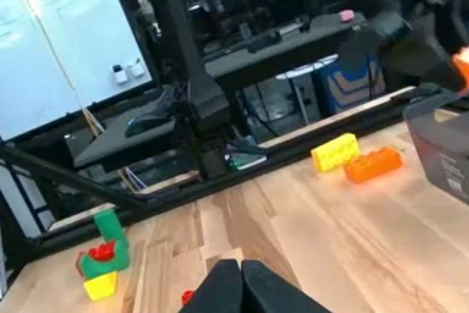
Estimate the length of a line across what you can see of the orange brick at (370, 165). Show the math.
Actual size: about 7.1 cm
Opposite edges: (346, 175), (399, 155)
Size in the image = sqrt((399 - 346)^2 + (175 - 155)^2) = 57 px
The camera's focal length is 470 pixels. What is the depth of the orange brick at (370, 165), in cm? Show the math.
Depth = focal length * actual size / size in the image = 470 * 7.1 / 57 = 58.5 cm
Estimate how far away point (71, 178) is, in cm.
77.4
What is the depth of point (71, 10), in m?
3.590
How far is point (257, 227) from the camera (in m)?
0.597
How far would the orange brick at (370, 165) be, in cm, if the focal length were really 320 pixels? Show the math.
Depth = focal length * actual size / size in the image = 320 * 7.1 / 57 = 39.9 cm
